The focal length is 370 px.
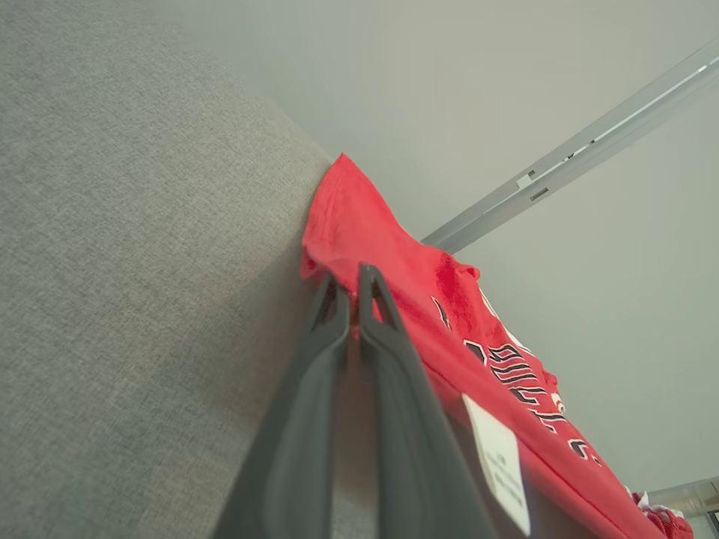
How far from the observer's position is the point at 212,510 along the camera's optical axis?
0.449 feet

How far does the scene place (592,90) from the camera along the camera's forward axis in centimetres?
58.7

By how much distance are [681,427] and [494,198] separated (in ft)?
2.817

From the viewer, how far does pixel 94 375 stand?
0.129 metres

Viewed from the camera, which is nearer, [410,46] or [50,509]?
[50,509]

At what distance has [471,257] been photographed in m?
0.814

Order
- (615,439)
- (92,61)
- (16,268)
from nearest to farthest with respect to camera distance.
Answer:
(16,268), (92,61), (615,439)

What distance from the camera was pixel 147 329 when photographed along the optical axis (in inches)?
5.89

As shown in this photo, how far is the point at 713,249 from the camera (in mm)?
718

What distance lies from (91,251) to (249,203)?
10.3 cm

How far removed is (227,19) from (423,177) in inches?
17.30

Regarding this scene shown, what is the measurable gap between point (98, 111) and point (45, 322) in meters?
0.126

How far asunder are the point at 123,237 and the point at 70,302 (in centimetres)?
3.9

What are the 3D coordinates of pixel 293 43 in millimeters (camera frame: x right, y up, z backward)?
(-110, 381, -590)

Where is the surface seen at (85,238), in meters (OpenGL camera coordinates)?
(-0.117, 0.013, -0.149)

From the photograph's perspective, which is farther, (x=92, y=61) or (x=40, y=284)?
(x=92, y=61)

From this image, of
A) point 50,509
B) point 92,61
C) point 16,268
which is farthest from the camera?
point 92,61

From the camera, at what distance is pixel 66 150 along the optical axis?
0.162 m

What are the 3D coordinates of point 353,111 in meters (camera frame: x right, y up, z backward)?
(-0.010, 0.286, -0.649)

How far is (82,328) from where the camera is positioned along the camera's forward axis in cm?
13.2

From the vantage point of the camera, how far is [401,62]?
593mm

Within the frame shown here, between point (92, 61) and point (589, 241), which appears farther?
point (589, 241)

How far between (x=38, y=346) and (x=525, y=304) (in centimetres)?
89.4
